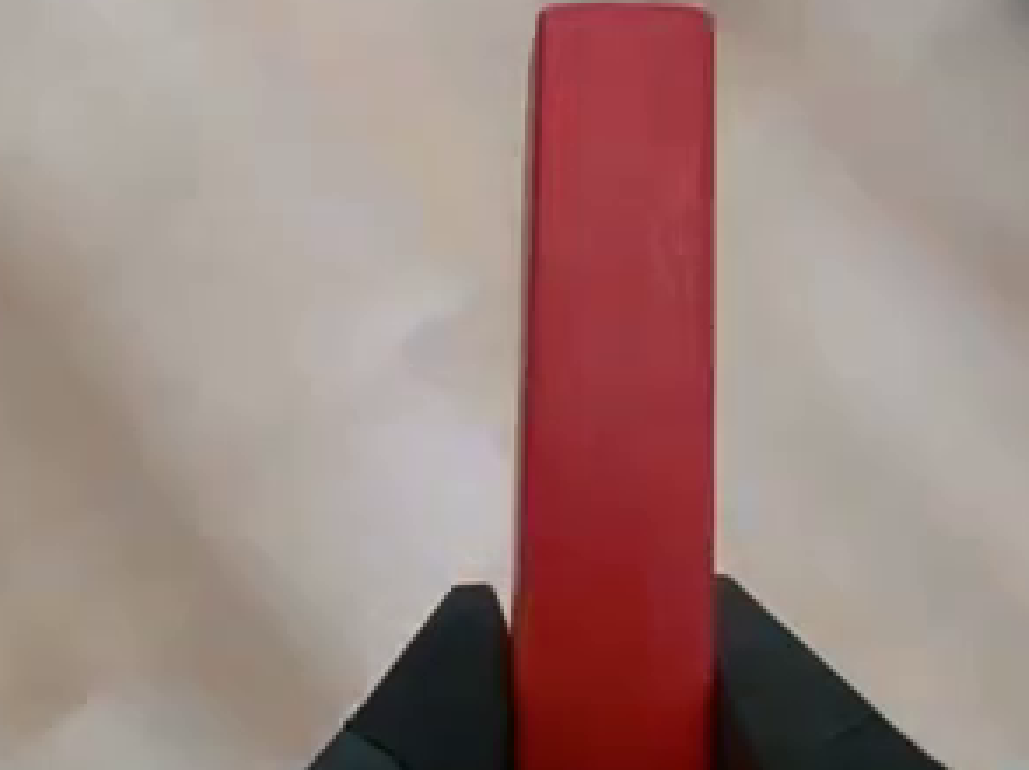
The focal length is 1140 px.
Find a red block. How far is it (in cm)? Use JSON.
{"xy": [614, 460], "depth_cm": 9.0}
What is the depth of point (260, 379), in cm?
33.4
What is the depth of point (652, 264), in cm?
9.4
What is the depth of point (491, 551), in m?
0.321
